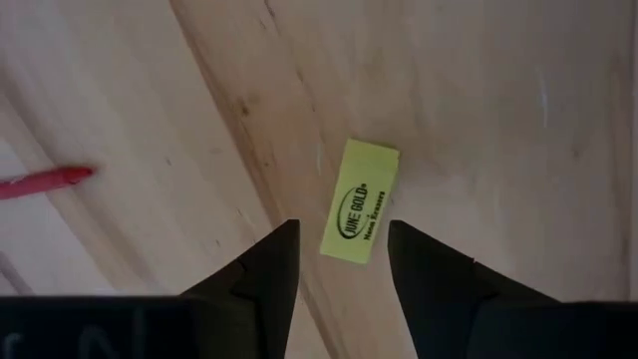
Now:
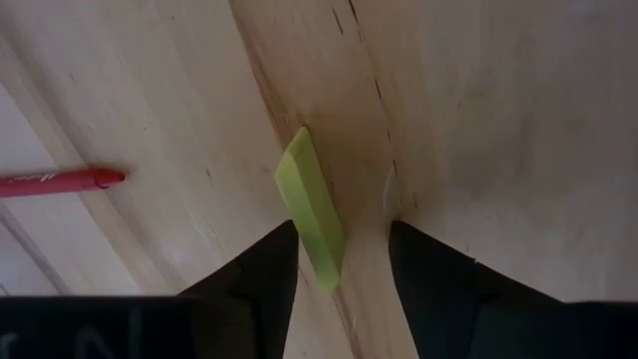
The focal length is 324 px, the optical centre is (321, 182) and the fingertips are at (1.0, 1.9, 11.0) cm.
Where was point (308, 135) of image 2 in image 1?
[249, 116]
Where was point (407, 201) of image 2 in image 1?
[336, 167]
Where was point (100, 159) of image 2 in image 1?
[68, 157]
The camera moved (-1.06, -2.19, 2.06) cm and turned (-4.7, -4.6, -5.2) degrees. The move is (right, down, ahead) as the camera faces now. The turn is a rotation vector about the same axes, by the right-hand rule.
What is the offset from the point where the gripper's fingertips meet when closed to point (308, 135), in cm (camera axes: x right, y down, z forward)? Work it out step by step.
In image 1: (249, 116)
Lens distortion: small
Corrected for the turn = (249, 116) rotated by (4.7, 4.6, 5.2) degrees = (282, 84)
Parallax in y = 84 − 135 = -51 px
Pixels from centre = 84 − 182 = -98 px
Depth = (focal length × move down − pixels from centre × move ahead) / parallax = (324 × (-2.19) − (-98) × 2.06) / (-51) = (-709.56 − (-201.88)) / (-51) = -507.68 / (-51) = 10.0 cm
Right of the camera = (x − centre x) × depth / focal length = (308 − 321) × 10.0 / 324 = -0.4 cm
Down from the camera = (y − centre y) × depth / focal length = (135 − 182) × 10.0 / 324 = -1.5 cm
Offset = (right, down, depth) − fingertips = (-0.4, -1.5, 10.0) − (1.0, 1.9, 11.0) = (-1.4, -3.4, -1.0) cm
Is that point where the fingertips would close? no
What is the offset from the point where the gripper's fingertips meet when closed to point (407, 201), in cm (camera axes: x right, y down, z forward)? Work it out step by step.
In image 1: (336, 167)
Lens distortion: small
Corrected for the turn = (336, 167) rotated by (4.7, 4.6, 5.2) degrees = (365, 143)
Parallax in y = 143 − 201 = -58 px
Pixels from centre = 143 − 182 = -39 px
Depth = (focal length × move down − pixels from centre × move ahead) / parallax = (324 × (-2.19) − (-39) × 2.06) / (-58) = (-709.56 − (-80.34)) / (-58) = -629.22 / (-58) = 10.8 cm
Right of the camera = (x − centre x) × depth / focal length = (407 − 321) × 10.8 / 324 = 2.9 cm
Down from the camera = (y − centre y) × depth / focal length = (201 − 182) × 10.8 / 324 = 0.6 cm
Offset = (right, down, depth) − fingertips = (2.9, 0.6, 10.8) − (1.0, 1.9, 11.0) = (1.9, -1.3, -0.2) cm
Is that point where the fingertips would close? maybe
